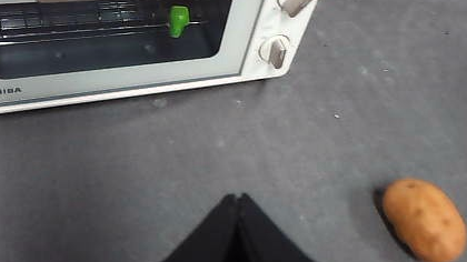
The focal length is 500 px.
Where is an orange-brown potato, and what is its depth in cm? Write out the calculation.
Position in the image: (426, 220)
Edge pixels: (399, 238), (452, 202)
Size in the image = √((452 - 399)² + (238 - 202)²) = 64 px
Physical size ≈ 6.2 cm
Distance from the camera = focal length × physical size / size in the image = 500 × 6.2 / 64 = 48.4 cm
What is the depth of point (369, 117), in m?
0.639
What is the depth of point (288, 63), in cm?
59.8
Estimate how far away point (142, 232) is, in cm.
47.3
